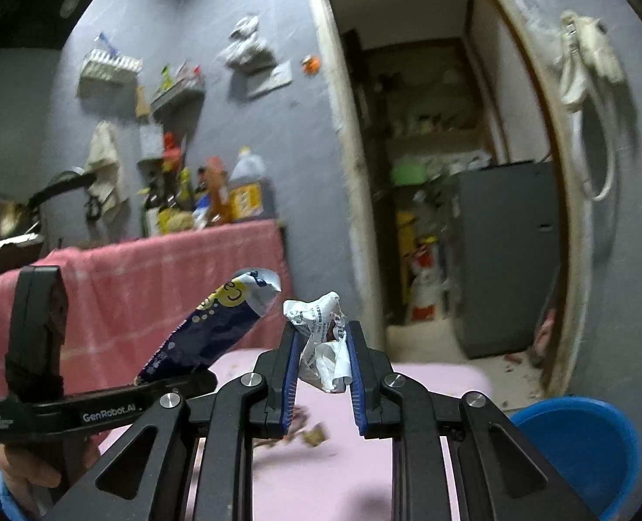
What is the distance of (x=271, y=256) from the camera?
2.373 feet

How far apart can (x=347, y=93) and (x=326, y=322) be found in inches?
31.92

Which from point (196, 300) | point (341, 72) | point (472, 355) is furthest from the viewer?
point (472, 355)

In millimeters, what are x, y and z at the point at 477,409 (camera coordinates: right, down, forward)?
(46, 44, 60)

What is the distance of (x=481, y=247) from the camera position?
0.945 meters

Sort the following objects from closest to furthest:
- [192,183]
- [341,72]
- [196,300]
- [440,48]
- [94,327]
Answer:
[94,327], [196,300], [341,72], [192,183], [440,48]

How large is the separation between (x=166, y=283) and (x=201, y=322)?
31.5 cm

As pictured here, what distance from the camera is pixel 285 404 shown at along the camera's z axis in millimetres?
73

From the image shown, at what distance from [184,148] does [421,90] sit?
172.9cm

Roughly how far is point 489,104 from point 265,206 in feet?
5.721

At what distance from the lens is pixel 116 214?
72.9 cm

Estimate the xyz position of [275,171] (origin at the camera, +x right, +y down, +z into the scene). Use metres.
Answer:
(-0.146, -0.282, 0.811)

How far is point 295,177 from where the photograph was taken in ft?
2.601

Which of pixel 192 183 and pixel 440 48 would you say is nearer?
pixel 192 183

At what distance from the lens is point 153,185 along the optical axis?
2.587 ft

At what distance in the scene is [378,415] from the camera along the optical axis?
67 millimetres

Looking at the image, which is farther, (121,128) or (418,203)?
(418,203)

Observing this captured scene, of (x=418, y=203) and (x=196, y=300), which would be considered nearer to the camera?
(x=196, y=300)

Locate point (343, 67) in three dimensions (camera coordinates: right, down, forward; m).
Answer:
(0.075, -0.629, 0.707)

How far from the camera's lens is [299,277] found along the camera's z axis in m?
0.851

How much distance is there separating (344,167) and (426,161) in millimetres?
1319

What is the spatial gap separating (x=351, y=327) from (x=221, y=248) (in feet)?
1.619

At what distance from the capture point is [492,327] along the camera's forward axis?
3.243 feet
